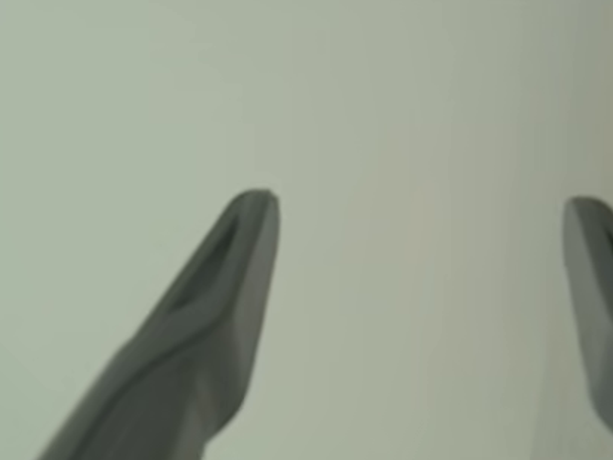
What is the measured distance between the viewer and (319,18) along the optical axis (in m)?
0.693

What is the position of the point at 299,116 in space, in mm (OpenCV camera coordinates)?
(-6, -118, 763)

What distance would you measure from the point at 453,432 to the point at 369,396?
0.144 metres

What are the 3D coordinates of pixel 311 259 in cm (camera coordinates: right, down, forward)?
(0.8, 3.4, 88.3)

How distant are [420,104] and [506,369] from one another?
0.426 metres

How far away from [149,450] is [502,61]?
2.254ft

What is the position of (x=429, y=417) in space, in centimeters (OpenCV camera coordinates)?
(17.5, 26.5, 104.5)

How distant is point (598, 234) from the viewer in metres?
0.092

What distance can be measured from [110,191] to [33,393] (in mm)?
373

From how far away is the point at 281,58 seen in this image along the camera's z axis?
28.47 inches

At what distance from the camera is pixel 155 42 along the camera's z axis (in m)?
0.727

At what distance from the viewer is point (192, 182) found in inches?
32.55

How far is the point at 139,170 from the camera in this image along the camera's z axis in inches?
32.39

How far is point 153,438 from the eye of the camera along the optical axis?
0.075m

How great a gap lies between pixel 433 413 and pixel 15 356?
55.5cm

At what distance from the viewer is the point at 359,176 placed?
31.57 inches

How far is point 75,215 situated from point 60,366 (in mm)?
260

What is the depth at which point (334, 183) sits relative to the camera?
0.810 m
